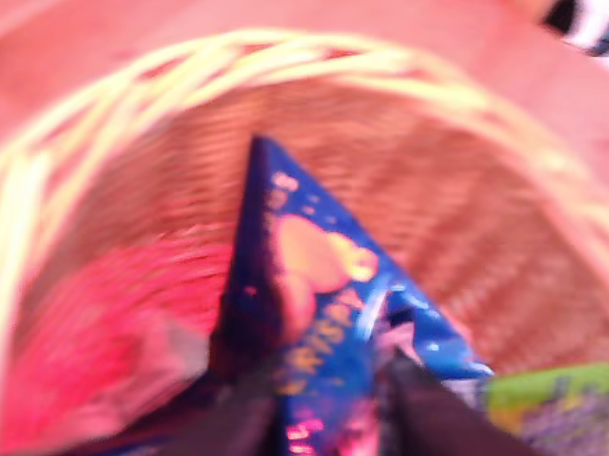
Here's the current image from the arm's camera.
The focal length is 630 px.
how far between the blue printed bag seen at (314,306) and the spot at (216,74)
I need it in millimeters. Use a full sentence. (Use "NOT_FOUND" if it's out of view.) Taking depth into account, the blue printed bag seen at (314,306) and the spot at (216,74) are 88 millimeters apart.
